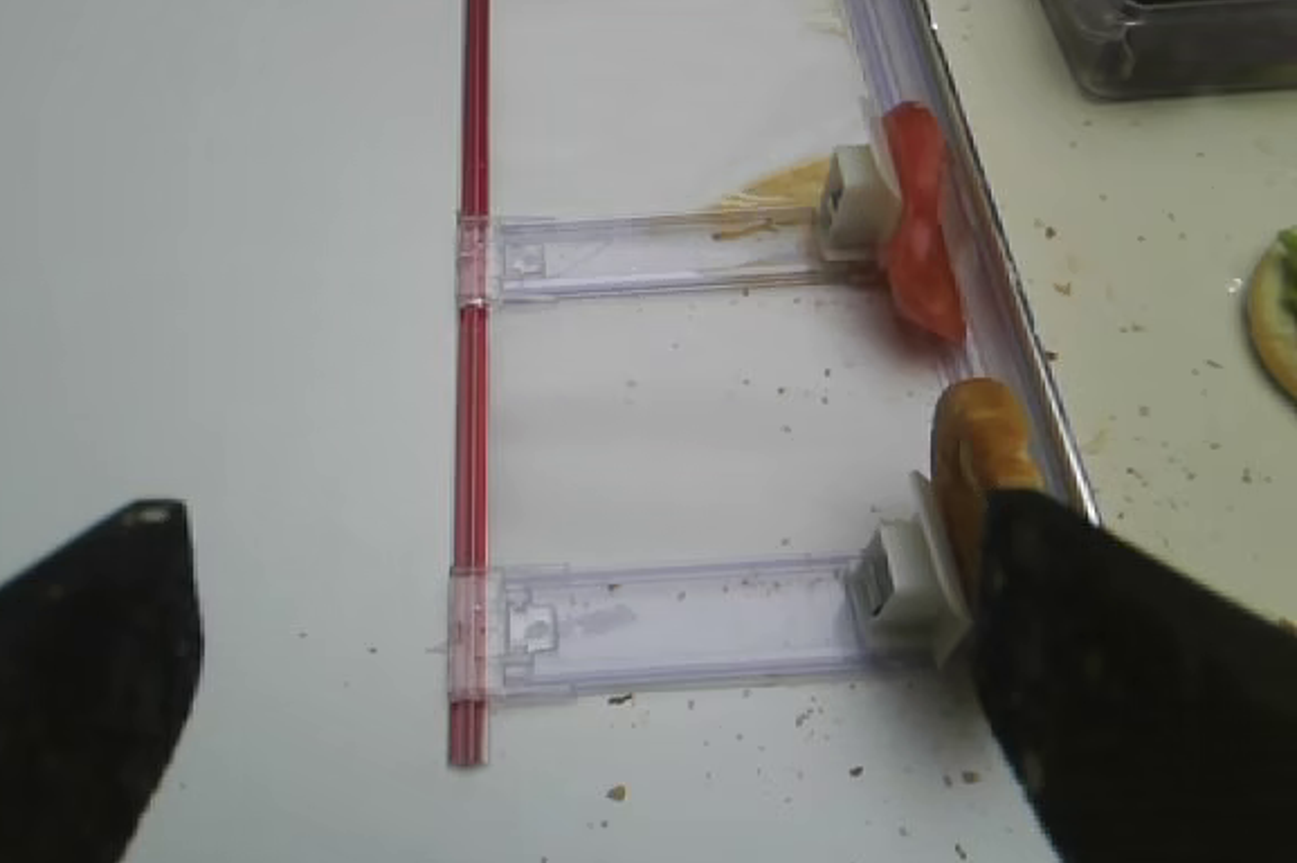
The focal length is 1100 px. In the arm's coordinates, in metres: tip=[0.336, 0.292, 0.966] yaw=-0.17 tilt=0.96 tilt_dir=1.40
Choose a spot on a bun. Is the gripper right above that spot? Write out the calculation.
Bun: at (978, 419)
Where the gripper would land: (578, 860)
Offset right in the picture ≈ 0.098 m
Offset up in the picture ≈ 0.085 m
Picture right, in the arm's axes = (cos(yaw), sin(yaw)) = (cos(-0.17), sin(-0.17)) = (0.986, -0.169)
Picture up, in the arm's axes = (-sin(yaw), cos(yaw)) = (0.169, 0.986)
Move = offset right * picture right + offset up * picture up = 0.098 * (0.986, -0.169) + 0.085 * (0.169, 0.986) = (0.111, 0.067) m
Goal = tip + move = (0.336, 0.292) + (0.111, 0.067) = (0.447, 0.359) m
Distance to move = sqrt(0.111^2 + 0.067^2) = 0.130 m
Lined up (within 0.02 m)? 0.130 >= 0.02, so no
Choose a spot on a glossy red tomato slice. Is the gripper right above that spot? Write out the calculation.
Glossy red tomato slice: at (920, 268)
Where the gripper would land: (578, 860)
Offset right in the picture ≈ 0.109 m
Offset up in the picture ≈ 0.162 m
Picture right, in the arm's axes = (cos(yaw), sin(yaw)) = (cos(-0.17), sin(-0.17)) = (0.986, -0.169)
Picture up, in the arm's axes = (-sin(yaw), cos(yaw)) = (0.169, 0.986)
Move = offset right * picture right + offset up * picture up = 0.109 * (0.986, -0.169) + 0.162 * (0.169, 0.986) = (0.135, 0.141) m
Goal = tip + move = (0.336, 0.292) + (0.135, 0.141) = (0.471, 0.433) m
Distance to move = sqrt(0.135^2 + 0.141^2) = 0.195 m
Lined up (within 0.02 m)? 0.195 >= 0.02, so no
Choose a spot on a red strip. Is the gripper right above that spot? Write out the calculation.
Red strip: at (470, 486)
Where the gripper would land: (578, 860)
Offset right in the picture ≈ -0.034 m
Offset up in the picture ≈ 0.110 m
Picture right, in the arm's axes = (cos(yaw), sin(yaw)) = (cos(-0.17), sin(-0.17)) = (0.986, -0.169)
Picture up, in the arm's axes = (-sin(yaw), cos(yaw)) = (0.169, 0.986)
Move = offset right * picture right + offset up * picture up = -0.034 * (0.986, -0.169) + 0.110 * (0.169, 0.986) = (-0.015, 0.114) m
Goal = tip + move = (0.336, 0.292) + (-0.015, 0.114) = (0.321, 0.406) m
Distance to move = sqrt((-0.015)^2 + 0.114^2) = 0.115 m
Lined up (within 0.02 m)? 0.115 >= 0.02, so no
